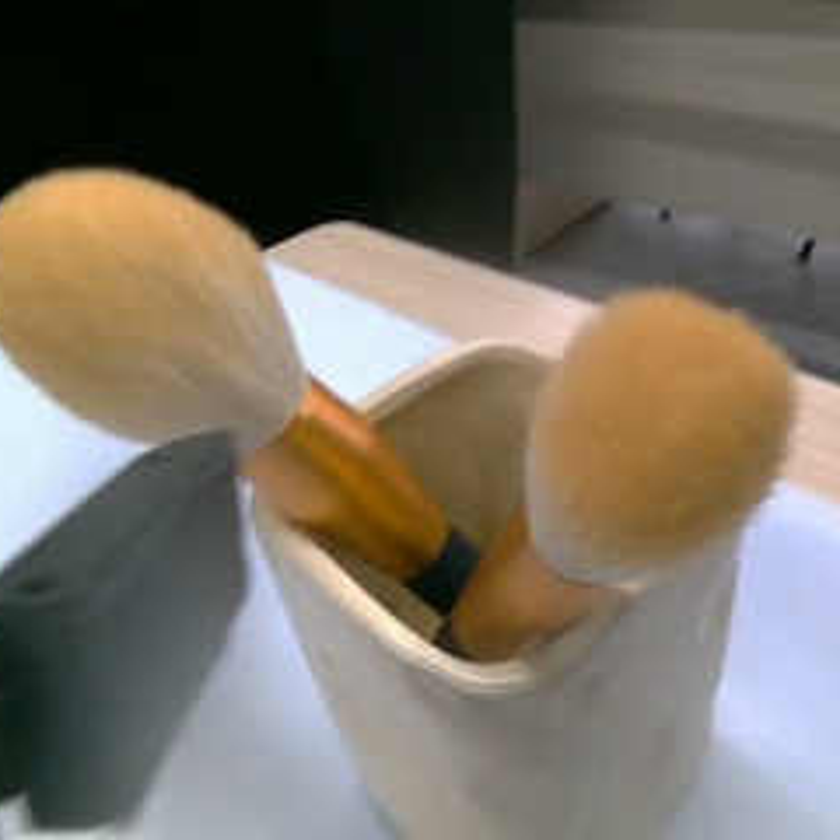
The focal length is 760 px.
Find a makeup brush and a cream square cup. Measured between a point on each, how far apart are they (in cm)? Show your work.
Makeup brush: pixel (659, 418), depth ~ 8.3 cm
Cream square cup: pixel (540, 743), depth ~ 12.5 cm
Gap across the image ~ 5.5 cm
Depth gap = 12.5 - 8.3 = 4.2 cm
Distance = sqrt(gap across the image**2 + depth gap**2) = sqrt(5.5**2 + 4.2**2) = 6.9 cm
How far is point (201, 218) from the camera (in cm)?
12.4
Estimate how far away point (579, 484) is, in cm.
8.5
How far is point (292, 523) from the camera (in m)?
0.15
